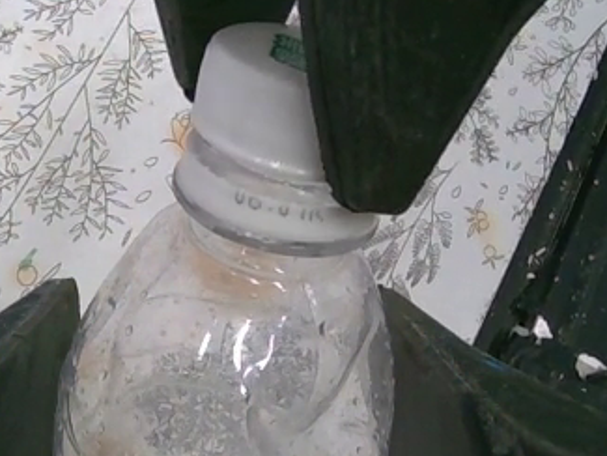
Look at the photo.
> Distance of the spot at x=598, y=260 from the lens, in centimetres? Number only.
35.8
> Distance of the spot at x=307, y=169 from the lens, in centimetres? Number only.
9.8
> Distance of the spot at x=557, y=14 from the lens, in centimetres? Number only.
37.8
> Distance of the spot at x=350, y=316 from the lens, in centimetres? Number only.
11.4
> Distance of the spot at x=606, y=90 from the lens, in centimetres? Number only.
37.6
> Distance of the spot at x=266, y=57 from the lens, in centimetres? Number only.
9.8
